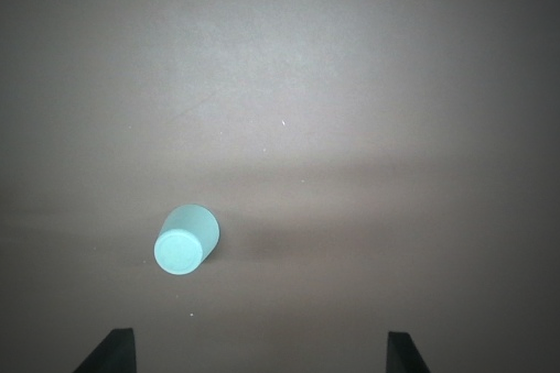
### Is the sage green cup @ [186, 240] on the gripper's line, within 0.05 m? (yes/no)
no

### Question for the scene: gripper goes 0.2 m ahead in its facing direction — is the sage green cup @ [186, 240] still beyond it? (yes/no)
yes

